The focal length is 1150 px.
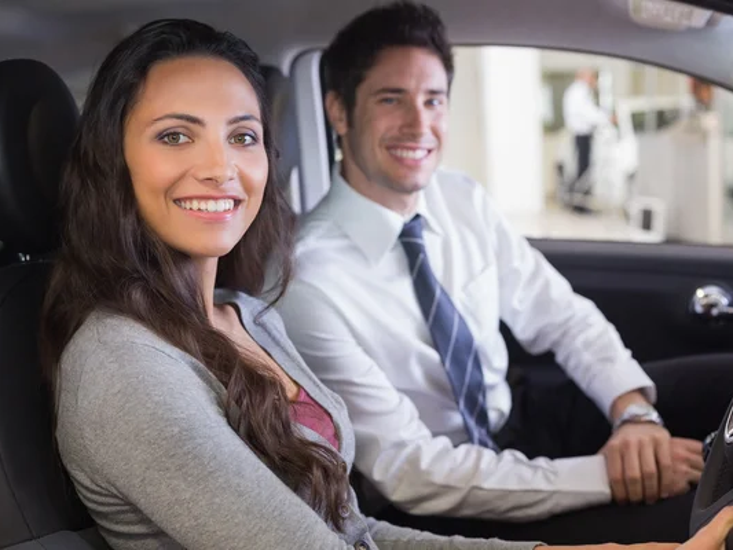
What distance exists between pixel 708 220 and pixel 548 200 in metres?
4.83

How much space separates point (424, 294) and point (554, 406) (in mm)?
473

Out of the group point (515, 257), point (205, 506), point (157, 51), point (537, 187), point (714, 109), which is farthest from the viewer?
point (537, 187)

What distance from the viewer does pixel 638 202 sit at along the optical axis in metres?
10.0

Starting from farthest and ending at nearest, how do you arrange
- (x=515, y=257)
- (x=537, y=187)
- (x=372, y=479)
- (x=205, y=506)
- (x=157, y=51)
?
(x=537, y=187) > (x=515, y=257) > (x=372, y=479) > (x=157, y=51) > (x=205, y=506)

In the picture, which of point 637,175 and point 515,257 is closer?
point 515,257

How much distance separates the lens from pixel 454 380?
207 cm

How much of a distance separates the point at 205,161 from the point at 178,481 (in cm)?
43

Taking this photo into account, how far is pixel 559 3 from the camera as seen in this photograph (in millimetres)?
2142

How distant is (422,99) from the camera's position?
2186 millimetres

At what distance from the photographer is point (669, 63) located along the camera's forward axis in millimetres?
2172

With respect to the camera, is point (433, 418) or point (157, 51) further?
point (433, 418)

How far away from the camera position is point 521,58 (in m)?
11.9

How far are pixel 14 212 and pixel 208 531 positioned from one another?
1.84ft

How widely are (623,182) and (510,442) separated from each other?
983cm

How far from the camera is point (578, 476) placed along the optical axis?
1891 millimetres

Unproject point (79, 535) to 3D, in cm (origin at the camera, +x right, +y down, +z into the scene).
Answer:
(-36, 33, 145)

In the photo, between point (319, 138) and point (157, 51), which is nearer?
point (157, 51)

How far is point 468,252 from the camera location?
227cm

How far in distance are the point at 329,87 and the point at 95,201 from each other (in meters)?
0.91

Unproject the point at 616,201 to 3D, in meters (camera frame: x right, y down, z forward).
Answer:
(2.49, -0.73, 11.46)

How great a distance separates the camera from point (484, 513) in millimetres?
1889

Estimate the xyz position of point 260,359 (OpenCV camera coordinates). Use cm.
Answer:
(-15, 12, 160)
